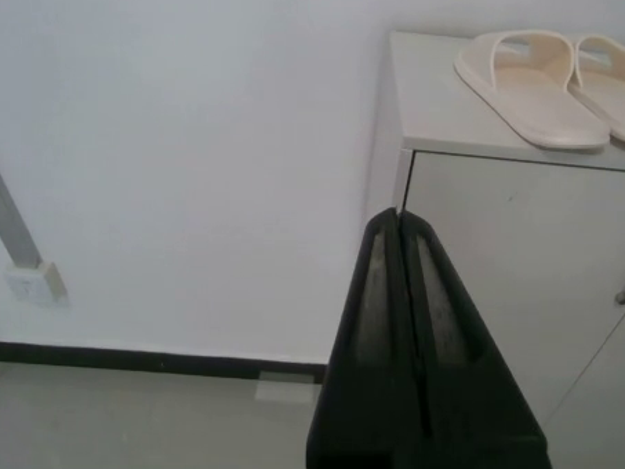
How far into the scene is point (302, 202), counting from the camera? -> about 651 millimeters
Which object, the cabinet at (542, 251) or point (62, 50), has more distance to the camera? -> point (62, 50)
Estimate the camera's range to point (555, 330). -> about 404 millimeters
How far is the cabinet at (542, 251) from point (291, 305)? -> about 506 millimeters
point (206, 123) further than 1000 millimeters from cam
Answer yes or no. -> no
